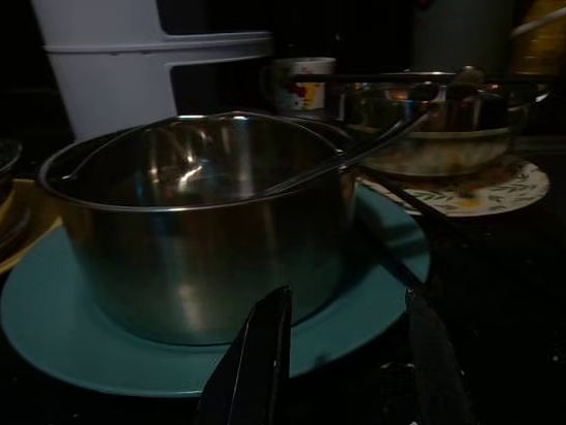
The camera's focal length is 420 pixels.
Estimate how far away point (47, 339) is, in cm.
16.5
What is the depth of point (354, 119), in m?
0.341
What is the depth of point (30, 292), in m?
0.191
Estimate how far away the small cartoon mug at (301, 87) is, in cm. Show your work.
True size: about 6.2 cm
Edge pixels: (301, 58), (301, 110)
Apparent size = 110 - 58 = 52 px
Distance = focal length * true size / apparent size = 420 * 6.2 / 52 = 50.1 cm
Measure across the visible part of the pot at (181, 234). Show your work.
True size: about 12.1 cm
Edge pixels: (79, 262), (353, 189)
Apparent size = sqrt((353 - 79)^2 + (262 - 189)^2) = 284 px
